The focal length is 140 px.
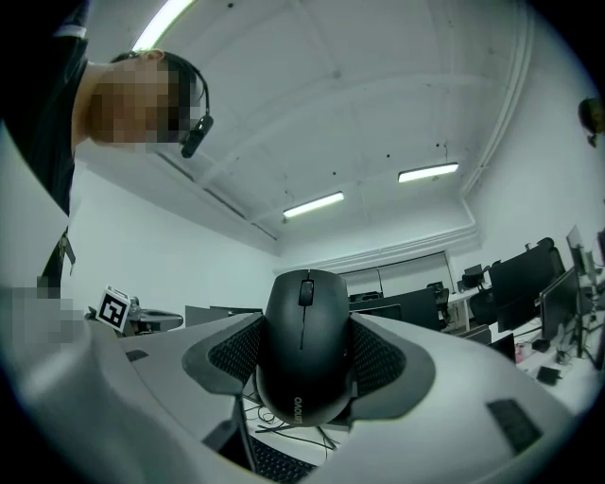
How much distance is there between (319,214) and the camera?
3751 millimetres

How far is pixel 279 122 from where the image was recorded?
1.591 metres

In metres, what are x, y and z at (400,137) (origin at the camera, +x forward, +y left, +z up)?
(1.865, -1.634, 1.812)

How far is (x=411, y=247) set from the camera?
2748mm

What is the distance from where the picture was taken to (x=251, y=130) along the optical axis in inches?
69.73

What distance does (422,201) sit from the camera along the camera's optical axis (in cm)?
290.9

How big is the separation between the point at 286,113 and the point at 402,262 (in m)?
3.955

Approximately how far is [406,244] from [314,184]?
7.795 feet

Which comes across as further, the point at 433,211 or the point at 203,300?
the point at 433,211

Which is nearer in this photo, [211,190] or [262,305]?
[211,190]

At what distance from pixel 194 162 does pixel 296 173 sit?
6.501ft

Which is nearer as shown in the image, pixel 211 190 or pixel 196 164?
pixel 196 164

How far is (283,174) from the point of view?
8.561 ft

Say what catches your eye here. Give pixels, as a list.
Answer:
- black mouse [304, 346]

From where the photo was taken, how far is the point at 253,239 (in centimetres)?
358.0

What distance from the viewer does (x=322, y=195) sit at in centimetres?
306.8

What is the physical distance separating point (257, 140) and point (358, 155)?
173.6cm

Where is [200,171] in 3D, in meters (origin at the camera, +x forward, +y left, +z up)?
(2.269, 2.054, 1.395)
